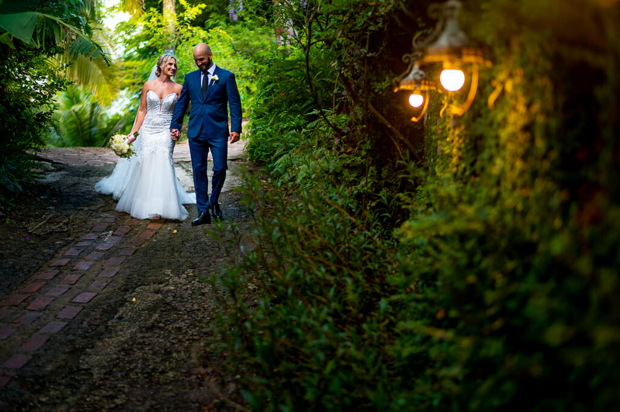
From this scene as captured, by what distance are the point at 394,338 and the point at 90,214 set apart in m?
5.82

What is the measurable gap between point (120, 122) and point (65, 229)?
1220 cm

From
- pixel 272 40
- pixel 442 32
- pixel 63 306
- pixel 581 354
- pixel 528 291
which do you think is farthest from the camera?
pixel 272 40

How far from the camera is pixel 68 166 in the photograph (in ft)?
35.7

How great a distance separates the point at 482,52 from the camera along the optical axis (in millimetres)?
2564

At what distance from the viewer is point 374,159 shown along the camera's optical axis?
5406 mm

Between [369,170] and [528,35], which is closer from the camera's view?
[528,35]

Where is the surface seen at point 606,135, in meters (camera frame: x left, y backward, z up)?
(-1.01, -1.75, 0.24)

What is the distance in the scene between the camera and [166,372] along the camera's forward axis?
3713 millimetres

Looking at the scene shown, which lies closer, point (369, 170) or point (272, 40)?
point (369, 170)

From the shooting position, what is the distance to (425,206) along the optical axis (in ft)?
11.3

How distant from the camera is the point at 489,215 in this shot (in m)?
2.23

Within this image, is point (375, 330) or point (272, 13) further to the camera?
point (272, 13)

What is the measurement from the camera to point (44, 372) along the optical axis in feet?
12.2

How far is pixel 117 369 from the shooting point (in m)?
3.77

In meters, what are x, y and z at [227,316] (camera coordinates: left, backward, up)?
(0.71, -4.43, -0.95)

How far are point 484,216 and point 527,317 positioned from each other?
45 centimetres

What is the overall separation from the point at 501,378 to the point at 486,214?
2.22 ft

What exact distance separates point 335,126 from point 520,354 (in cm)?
392

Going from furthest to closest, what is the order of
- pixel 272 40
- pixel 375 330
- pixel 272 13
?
1. pixel 272 40
2. pixel 272 13
3. pixel 375 330

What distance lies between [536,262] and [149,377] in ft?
9.21

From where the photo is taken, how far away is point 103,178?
9.34 meters

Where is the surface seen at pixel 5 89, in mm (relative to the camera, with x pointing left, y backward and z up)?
(4607, -7785, 1757)
